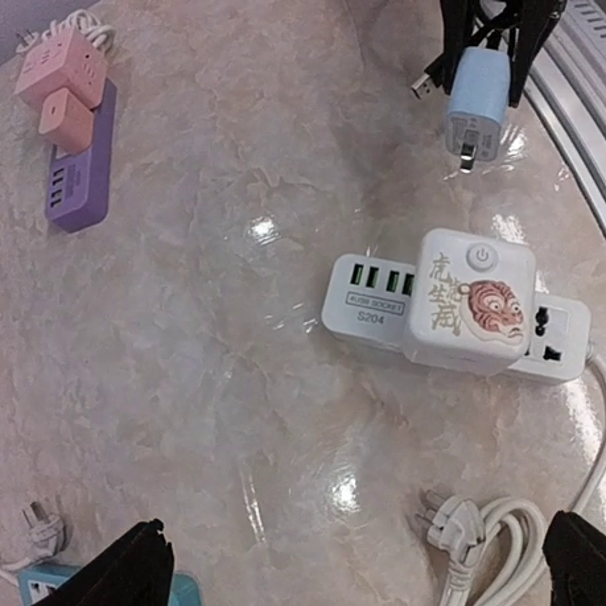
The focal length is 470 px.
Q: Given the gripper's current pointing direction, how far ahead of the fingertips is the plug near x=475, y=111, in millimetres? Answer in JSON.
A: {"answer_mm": 144}
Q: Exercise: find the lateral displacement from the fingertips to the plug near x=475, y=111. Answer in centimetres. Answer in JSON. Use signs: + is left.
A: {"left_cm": -5}
